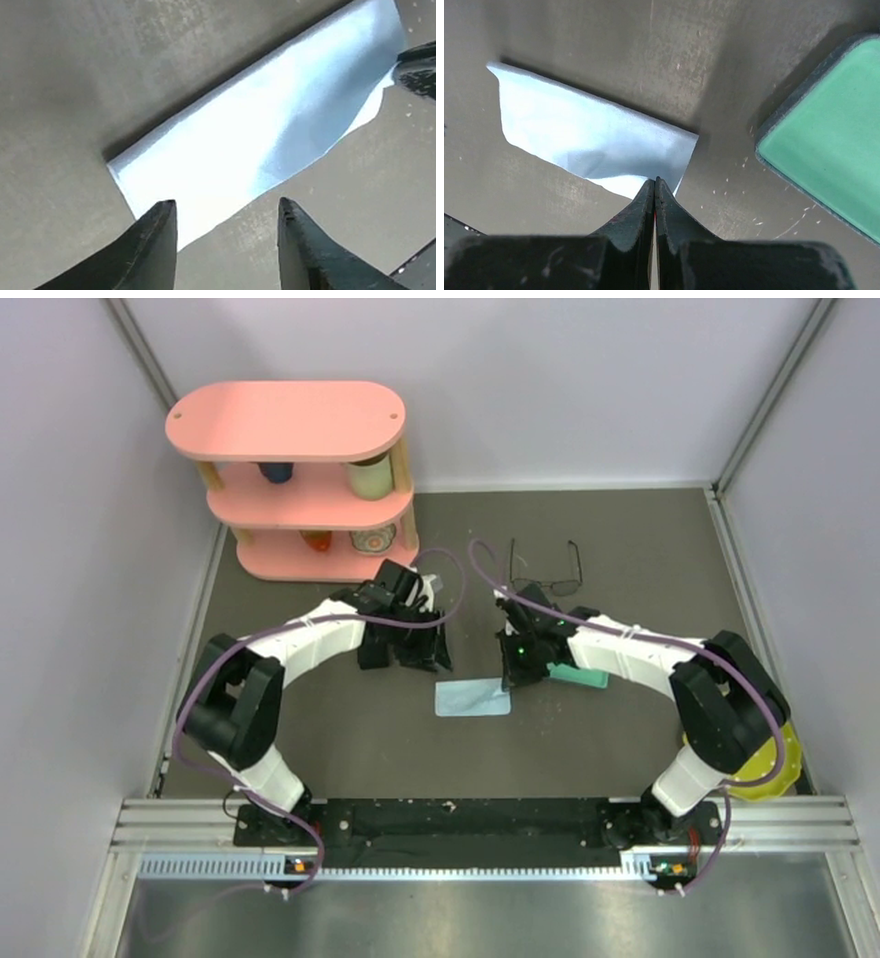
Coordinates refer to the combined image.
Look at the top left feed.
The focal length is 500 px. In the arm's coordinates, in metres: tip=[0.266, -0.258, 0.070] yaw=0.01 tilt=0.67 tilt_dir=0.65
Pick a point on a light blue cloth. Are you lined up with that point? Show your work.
Light blue cloth: pixel (254, 124)
Where the gripper would land if it went straight down: (147, 140)
Gap right in the picture ≈ 0.050 m
Gap up in the picture ≈ -0.005 m, ignoring height (the point only appears above the landing spot because of the viewpoint)
Picture right, in the arm's axes = (cos(yaw), sin(yaw)) = (cos(0.01), sin(0.01)) = (1.000, 0.010)
Picture up, in the arm's axes = (-sin(yaw), cos(yaw)) = (-0.010, 1.000)
Move = gap right × picture right + gap up × picture up = 0.050 × (1.000, 0.010) + (-0.005) × (-0.010, 1.000) = (0.050, -0.005) m
Target = tip + move = (0.266, -0.258) + (0.050, -0.005) = (0.316, -0.263) m
Distance to move = √(0.050² + (-0.005)²) = 0.050 m
Lined up (within 0.02 m)? 0.050 ≥ 0.02, so no
